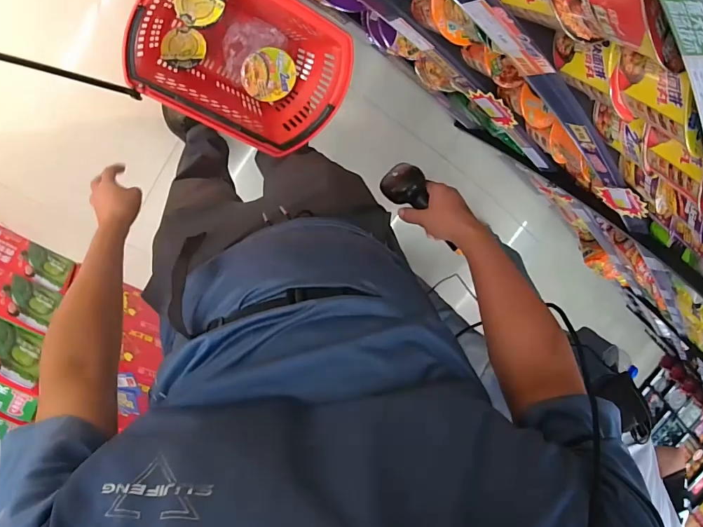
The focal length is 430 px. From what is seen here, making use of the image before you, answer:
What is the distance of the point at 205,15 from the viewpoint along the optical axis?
0.734m

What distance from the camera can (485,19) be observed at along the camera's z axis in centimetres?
45.1

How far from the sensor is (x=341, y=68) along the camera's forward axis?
33.39 inches

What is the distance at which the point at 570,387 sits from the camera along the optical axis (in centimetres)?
37.3

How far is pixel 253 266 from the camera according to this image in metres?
0.412

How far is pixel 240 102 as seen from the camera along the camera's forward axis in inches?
38.97

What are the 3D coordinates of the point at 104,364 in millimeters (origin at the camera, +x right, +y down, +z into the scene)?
(-241, 107, 372)

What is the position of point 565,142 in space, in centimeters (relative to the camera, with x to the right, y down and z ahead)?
(46.1, -23.7, 80.2)

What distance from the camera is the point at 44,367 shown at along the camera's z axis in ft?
1.087

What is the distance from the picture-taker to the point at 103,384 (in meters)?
0.359

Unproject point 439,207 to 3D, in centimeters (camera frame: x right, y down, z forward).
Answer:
(12.1, -7.3, 57.6)

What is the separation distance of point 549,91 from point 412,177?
244 millimetres

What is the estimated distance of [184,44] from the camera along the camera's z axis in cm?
84.4
